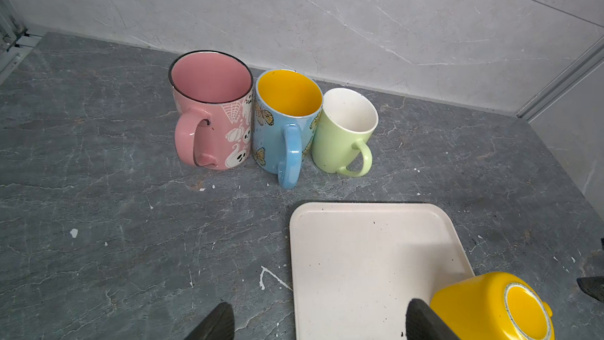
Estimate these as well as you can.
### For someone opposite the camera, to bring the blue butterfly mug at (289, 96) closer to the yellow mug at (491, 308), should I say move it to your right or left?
Left

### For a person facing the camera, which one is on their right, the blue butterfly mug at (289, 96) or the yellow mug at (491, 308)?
The blue butterfly mug

